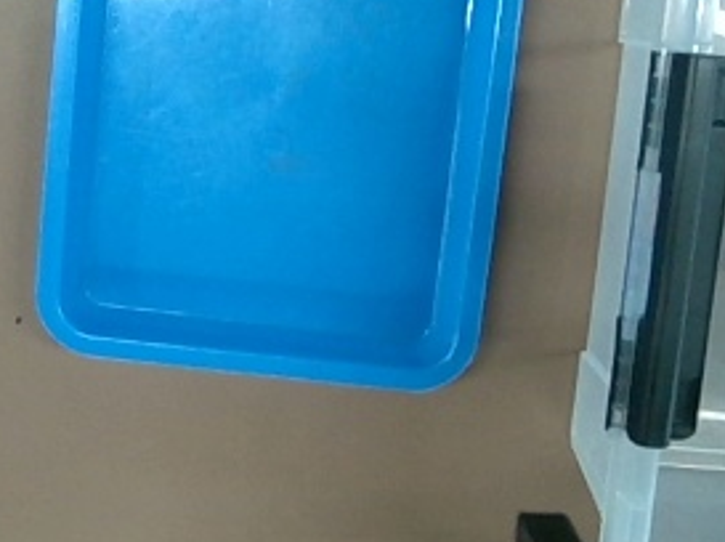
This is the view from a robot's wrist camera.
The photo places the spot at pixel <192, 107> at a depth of 60.8 centimeters.
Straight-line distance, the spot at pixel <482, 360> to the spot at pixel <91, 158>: 27.0 centimeters.
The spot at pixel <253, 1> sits 59.7 centimeters from the camera.
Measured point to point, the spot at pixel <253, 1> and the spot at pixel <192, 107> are 7.3 centimeters apart.
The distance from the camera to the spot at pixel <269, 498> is 66.7 centimeters.
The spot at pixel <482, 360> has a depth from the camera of 65.5 centimeters.
